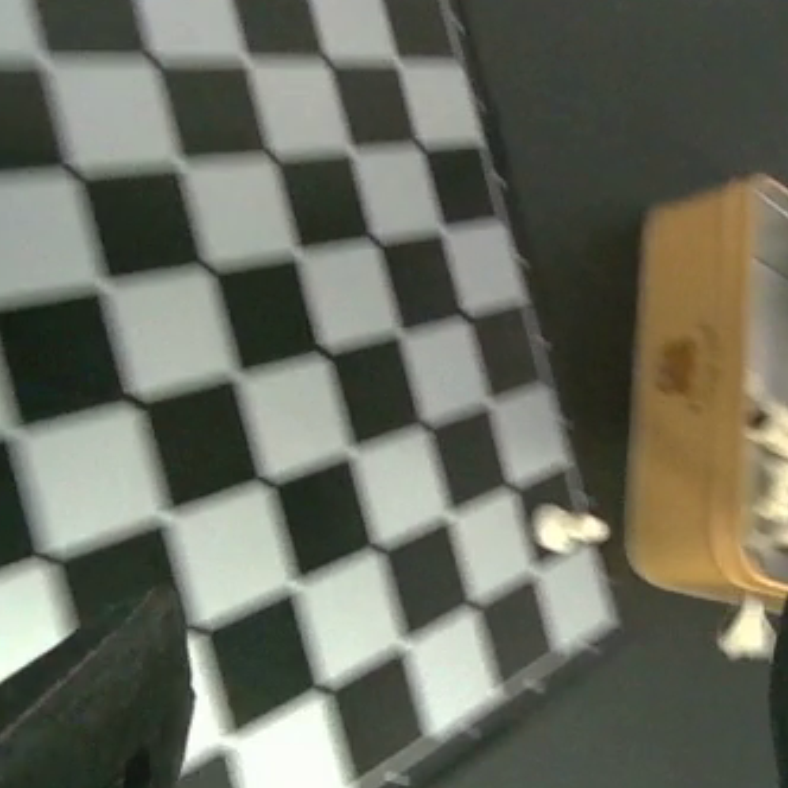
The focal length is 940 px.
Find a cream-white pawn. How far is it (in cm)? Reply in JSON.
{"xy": [561, 532], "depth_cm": 34.1}
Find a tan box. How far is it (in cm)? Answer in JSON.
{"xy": [736, 319], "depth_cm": 38.7}
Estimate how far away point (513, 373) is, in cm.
34.7
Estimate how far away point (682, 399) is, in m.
0.39
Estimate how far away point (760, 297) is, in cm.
49.9
